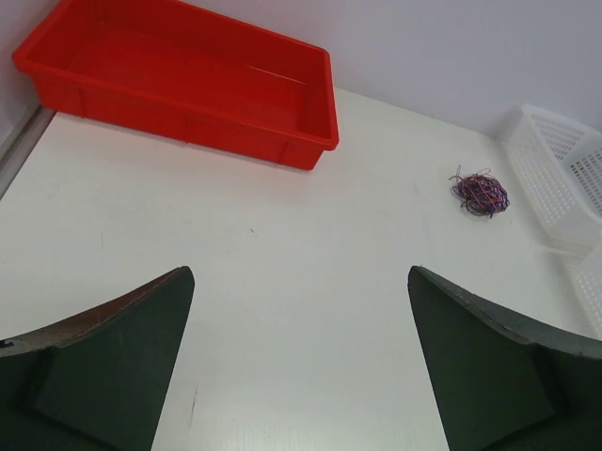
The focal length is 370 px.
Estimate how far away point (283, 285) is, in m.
0.481
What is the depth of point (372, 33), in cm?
71.9
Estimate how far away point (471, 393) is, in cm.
9.3
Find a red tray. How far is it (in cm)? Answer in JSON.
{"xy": [167, 68], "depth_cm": 67.3}
